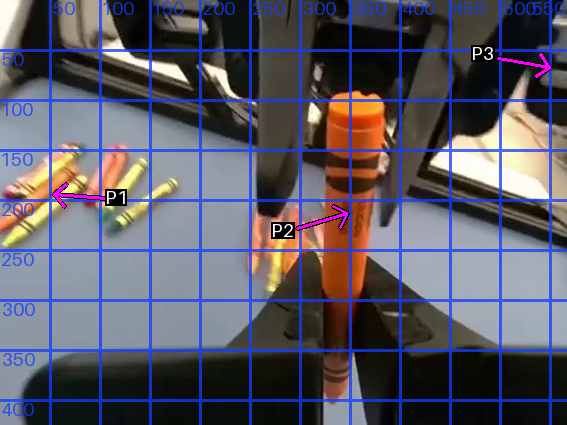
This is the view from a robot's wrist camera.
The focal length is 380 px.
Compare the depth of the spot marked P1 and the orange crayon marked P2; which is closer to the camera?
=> the orange crayon marked P2
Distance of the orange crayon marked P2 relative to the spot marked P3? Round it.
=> 4 in
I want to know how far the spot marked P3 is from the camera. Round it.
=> 5 in
